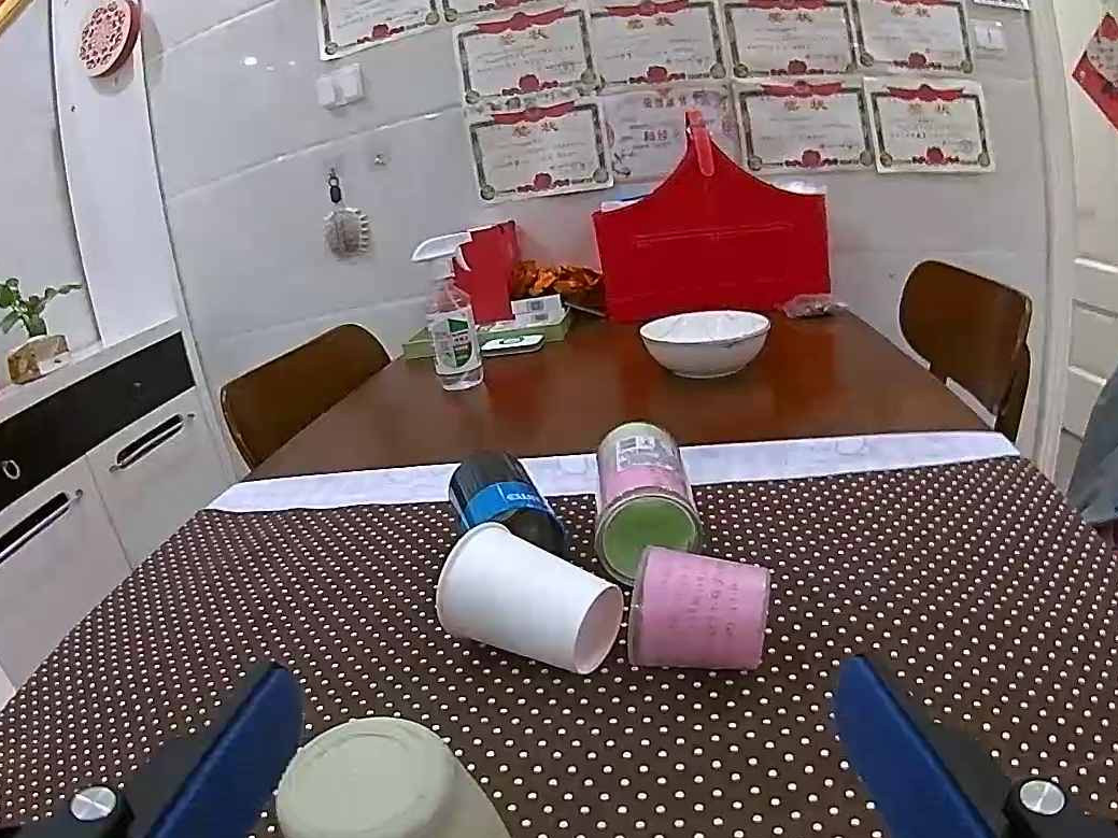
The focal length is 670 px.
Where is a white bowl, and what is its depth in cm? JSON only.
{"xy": [704, 341], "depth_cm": 78.0}
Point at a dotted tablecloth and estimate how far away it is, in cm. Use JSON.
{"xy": [725, 834], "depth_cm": 25.5}
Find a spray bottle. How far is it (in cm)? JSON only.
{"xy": [454, 334], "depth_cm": 91.3}
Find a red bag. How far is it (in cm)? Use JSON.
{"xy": [709, 247], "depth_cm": 111.0}
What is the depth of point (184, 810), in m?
0.068
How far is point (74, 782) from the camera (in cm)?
30.4
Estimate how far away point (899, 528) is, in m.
0.446
